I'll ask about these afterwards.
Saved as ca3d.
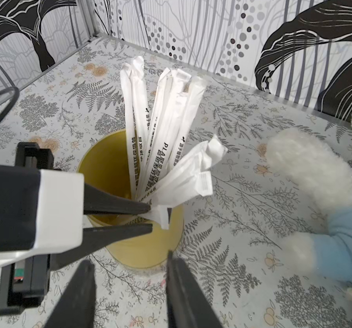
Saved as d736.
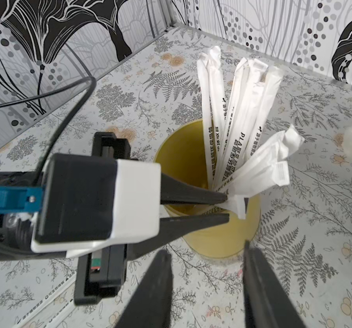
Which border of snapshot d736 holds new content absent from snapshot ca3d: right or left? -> left
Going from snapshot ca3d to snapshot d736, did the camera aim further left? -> yes
